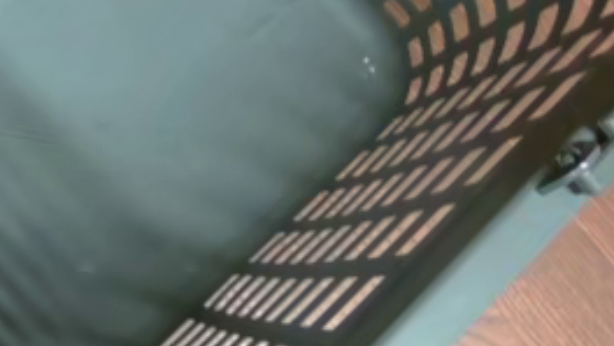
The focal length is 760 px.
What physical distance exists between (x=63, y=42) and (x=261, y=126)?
13.1 cm

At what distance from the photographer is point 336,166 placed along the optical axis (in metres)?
0.481

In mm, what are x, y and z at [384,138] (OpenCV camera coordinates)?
(44, -20, 458)

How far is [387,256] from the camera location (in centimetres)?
26.3

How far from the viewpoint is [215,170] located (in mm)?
464

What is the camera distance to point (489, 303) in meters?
0.220

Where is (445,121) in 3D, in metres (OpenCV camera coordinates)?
(0.065, -0.024, 0.376)

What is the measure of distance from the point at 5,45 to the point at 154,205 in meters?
0.131

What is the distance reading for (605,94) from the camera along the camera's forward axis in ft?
0.813

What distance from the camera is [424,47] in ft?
1.581

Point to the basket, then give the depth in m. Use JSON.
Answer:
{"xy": [557, 175], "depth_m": 0.230}

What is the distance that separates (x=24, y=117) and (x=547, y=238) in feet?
1.052

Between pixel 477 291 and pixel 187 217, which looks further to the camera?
pixel 187 217

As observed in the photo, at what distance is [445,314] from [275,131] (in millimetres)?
279

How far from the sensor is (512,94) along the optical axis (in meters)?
0.325

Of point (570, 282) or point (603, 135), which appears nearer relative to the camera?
point (603, 135)

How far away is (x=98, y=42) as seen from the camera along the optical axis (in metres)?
0.458

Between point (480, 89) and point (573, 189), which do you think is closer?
point (573, 189)
